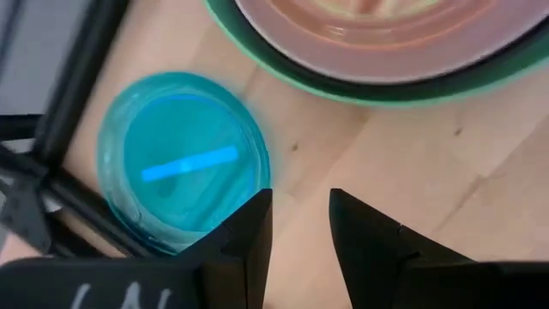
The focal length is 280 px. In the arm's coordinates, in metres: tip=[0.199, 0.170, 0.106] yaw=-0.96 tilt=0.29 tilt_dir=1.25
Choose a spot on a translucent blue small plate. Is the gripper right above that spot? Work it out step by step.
Translucent blue small plate: at (184, 170)
Spot straight below the gripper: (315, 164)
Offset right in the picture ≈ -0.113 m
Offset up in the picture ≈ -0.008 m
Picture right, in the arm's axes = (cos(yaw), sin(yaw)) = (cos(-0.96), sin(-0.96)) = (0.574, -0.819)
Picture up, in the arm's axes = (-sin(yaw), cos(yaw)) = (0.819, 0.574)
Move = offset right × picture right + offset up × picture up = -0.113 × (0.574, -0.819) + (-0.008) × (0.819, 0.574) = (-0.071, 0.088) m
Goal = tip + move = (0.199, 0.170) + (-0.071, 0.088) = (0.128, 0.258) m
Distance to move = √((-0.071)² + 0.088²) = 0.113 m
Lined up (within 0.02 m)? 0.113 ≥ 0.02, so no
